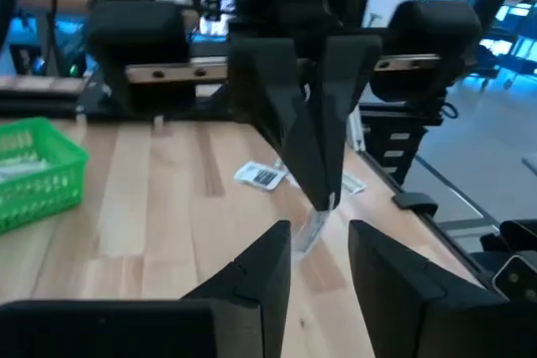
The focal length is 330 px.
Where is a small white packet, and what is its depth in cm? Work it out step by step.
Location: (255, 173)
Endpoints: (239, 169), (280, 182)
Size in the image = sqrt((280 - 239)**2 + (182 - 169)**2) = 43 px
Actual size ~ 5.9 cm
Distance = focal length * actual size / size in the image = 330 * 5.9 / 43 = 45.3 cm
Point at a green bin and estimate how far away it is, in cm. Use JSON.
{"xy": [16, 202], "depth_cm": 28.7}
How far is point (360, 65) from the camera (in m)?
0.163
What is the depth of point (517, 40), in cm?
354.2
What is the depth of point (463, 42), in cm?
17.2
